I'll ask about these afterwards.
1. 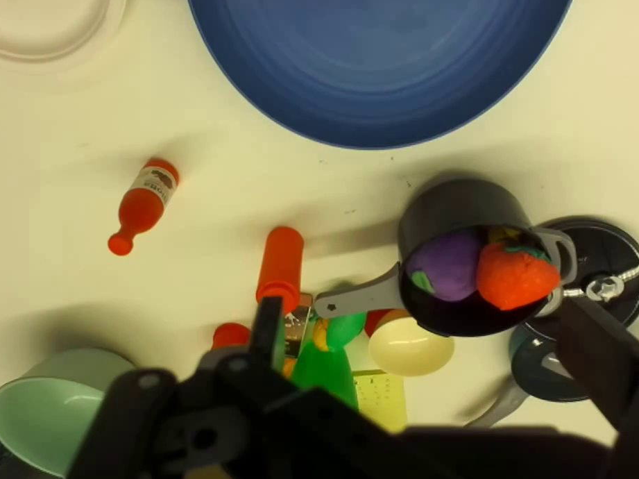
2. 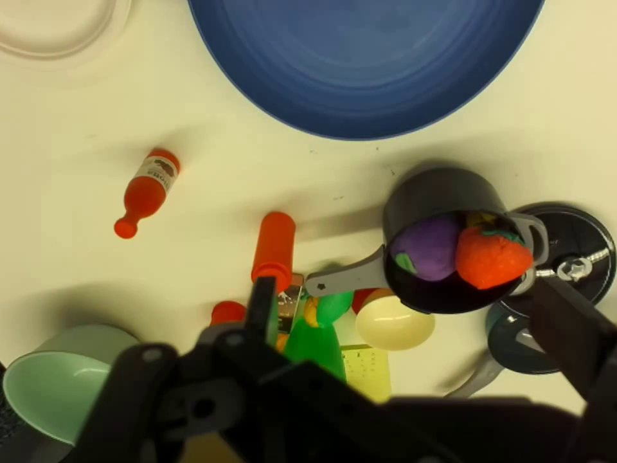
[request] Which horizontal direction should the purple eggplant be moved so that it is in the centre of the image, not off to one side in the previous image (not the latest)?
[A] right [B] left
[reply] [B] left
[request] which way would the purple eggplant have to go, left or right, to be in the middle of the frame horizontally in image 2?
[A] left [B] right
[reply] [A] left
